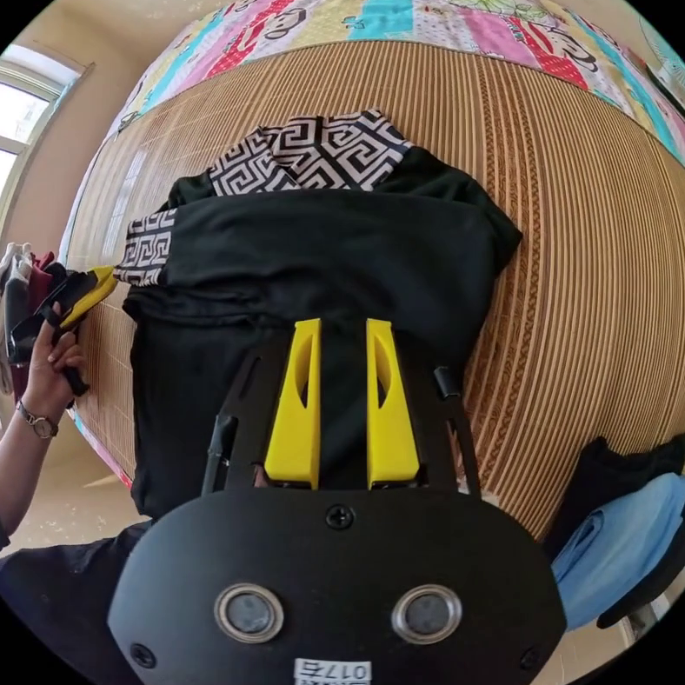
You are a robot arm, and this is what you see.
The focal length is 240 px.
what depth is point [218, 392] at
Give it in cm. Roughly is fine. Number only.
26
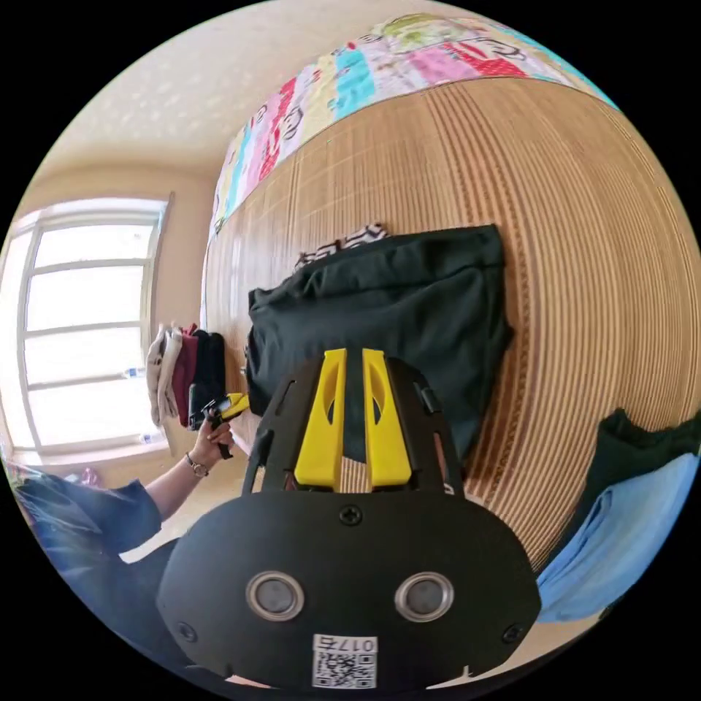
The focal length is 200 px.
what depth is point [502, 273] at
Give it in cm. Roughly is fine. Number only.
18
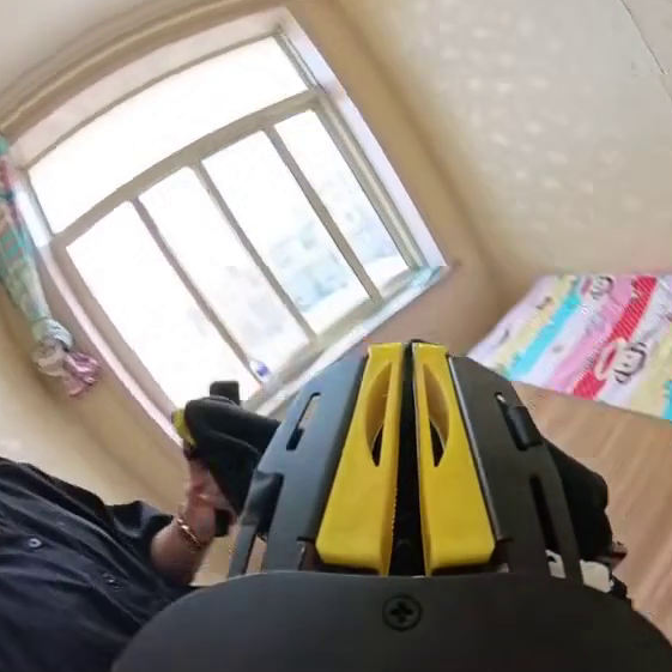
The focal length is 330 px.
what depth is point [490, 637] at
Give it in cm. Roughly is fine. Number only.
3
